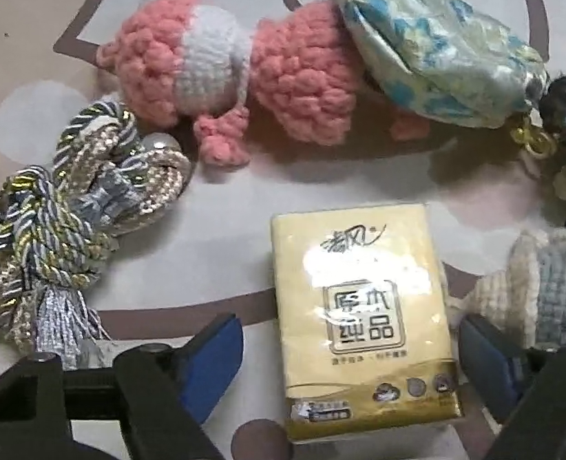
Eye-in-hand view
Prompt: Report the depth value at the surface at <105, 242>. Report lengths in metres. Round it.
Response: 0.18 m

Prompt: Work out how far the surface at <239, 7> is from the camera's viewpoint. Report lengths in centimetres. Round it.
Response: 25 cm

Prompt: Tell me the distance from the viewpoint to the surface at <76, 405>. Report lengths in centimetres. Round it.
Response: 9 cm

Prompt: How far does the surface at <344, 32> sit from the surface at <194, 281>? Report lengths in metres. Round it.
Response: 0.11 m

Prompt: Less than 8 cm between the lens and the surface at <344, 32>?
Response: Nope

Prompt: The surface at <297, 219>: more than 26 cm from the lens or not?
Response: Nope

